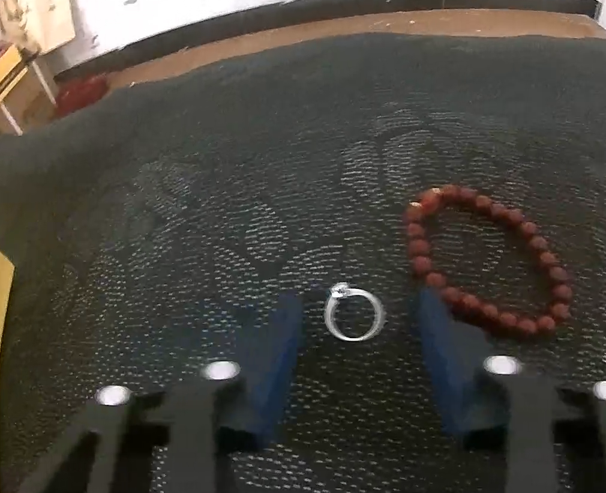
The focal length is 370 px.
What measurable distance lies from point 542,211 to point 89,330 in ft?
0.668

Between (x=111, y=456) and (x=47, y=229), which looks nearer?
(x=111, y=456)

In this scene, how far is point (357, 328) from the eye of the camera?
123mm

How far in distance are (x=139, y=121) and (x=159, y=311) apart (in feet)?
0.469

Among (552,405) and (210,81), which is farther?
(210,81)

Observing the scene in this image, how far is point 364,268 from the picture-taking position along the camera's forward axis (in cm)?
13.5

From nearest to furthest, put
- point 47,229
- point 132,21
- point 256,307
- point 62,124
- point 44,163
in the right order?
point 256,307 < point 47,229 < point 44,163 < point 62,124 < point 132,21

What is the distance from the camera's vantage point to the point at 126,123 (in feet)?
0.729

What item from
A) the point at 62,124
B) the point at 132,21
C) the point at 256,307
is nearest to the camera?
the point at 256,307

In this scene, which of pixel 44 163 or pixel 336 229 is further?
pixel 44 163

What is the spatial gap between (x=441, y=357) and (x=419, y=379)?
0.030 m

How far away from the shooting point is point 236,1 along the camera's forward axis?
1.124m

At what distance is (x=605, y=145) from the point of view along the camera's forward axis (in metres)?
0.143

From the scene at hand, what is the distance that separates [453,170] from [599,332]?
95 mm

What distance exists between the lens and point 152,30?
1.174 metres

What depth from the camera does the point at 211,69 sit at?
24.3 cm

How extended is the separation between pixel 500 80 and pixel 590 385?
0.180 meters

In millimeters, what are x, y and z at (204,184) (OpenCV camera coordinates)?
(-49, -29, 174)

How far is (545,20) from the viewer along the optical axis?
1.049m

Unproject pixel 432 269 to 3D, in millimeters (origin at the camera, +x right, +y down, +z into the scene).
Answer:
(46, 9, 127)

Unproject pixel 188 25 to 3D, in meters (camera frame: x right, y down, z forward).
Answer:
(-0.469, -0.819, 1.176)

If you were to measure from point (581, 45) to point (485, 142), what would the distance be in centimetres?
18.0

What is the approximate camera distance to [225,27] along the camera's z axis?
1.202 m
